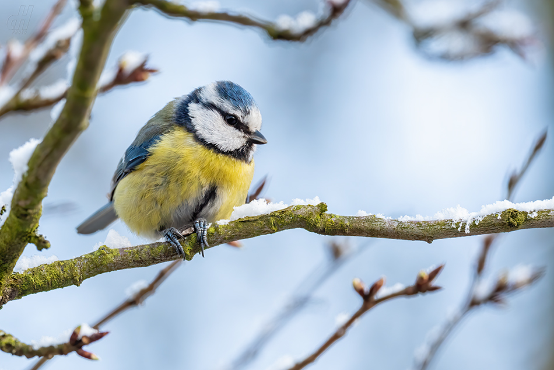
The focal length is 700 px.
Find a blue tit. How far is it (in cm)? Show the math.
Position in the image: (185, 167)
Edges: (89, 233), (252, 98)
Size in the image = sqrt((252 - 89)^2 + (233 - 98)^2) = 212 px
Real size ≈ 9.0 cm
Depth = focal length * real size / size in the image = 700 * 9.0 / 212 = 29.7 cm
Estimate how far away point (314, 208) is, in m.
0.222
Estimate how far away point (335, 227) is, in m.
0.217
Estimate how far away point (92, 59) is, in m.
0.162
